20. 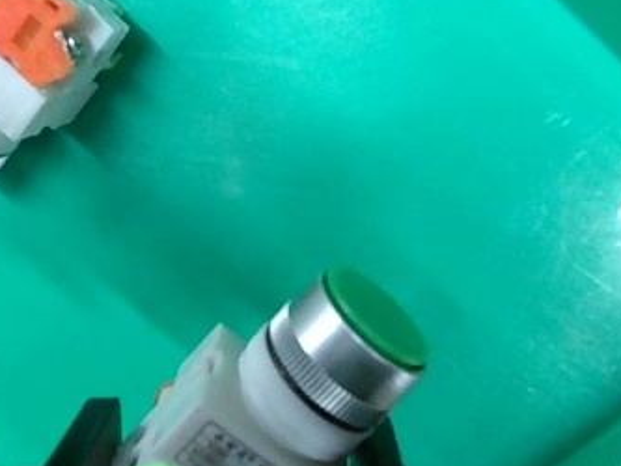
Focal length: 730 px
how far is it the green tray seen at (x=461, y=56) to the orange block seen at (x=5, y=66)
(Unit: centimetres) 10.4 centimetres.
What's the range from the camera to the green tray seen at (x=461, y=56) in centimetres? 17.0 centimetres.
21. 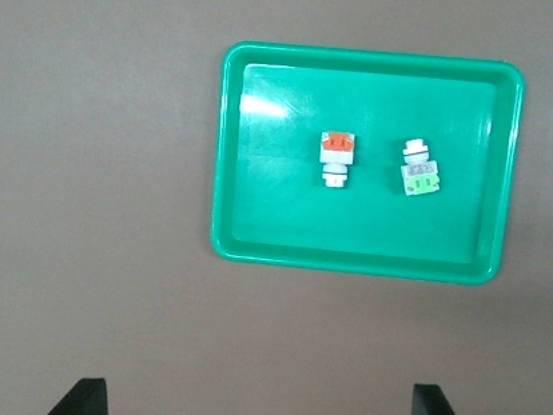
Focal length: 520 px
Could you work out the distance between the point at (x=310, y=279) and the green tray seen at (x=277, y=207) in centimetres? 9.7 centimetres.
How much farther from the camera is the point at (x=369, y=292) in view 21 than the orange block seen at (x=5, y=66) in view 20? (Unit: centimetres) 47.3 centimetres.
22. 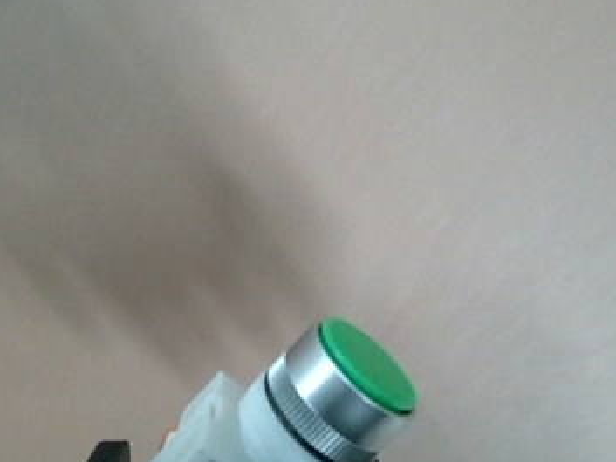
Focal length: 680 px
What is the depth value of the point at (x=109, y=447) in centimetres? 15.3 centimetres.
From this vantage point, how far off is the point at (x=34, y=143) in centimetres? 20.0 centimetres.
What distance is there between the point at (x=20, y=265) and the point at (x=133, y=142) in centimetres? 5.4 centimetres.
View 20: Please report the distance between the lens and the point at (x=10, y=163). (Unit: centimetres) 19.5 centimetres.
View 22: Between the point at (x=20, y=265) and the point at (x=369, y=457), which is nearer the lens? The point at (x=369, y=457).
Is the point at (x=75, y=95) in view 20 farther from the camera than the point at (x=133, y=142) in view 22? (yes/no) No.
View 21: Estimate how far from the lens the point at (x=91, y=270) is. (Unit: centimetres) 65.7 centimetres.
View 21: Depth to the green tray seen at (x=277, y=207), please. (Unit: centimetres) 62.7 centimetres.
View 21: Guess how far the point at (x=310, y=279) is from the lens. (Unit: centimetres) 63.2 centimetres.
